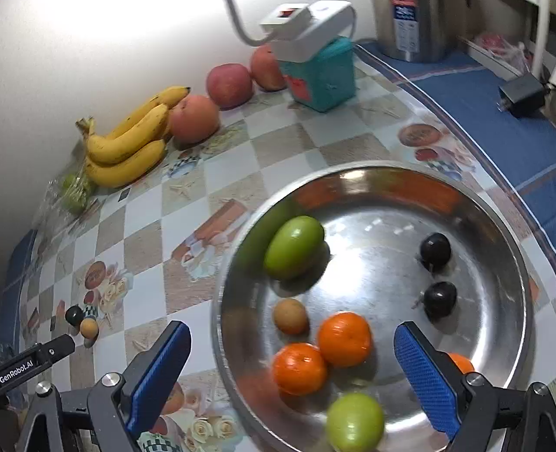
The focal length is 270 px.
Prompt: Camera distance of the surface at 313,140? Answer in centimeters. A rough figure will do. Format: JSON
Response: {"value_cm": 29}

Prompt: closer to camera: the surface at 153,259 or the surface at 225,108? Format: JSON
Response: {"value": "surface at 153,259"}

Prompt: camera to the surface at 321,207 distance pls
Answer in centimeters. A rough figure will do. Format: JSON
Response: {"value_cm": 23}

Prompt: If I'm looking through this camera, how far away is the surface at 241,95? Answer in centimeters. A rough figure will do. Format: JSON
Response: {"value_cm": 37}

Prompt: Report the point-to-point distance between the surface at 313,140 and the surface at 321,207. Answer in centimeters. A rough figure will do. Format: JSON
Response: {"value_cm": 10}

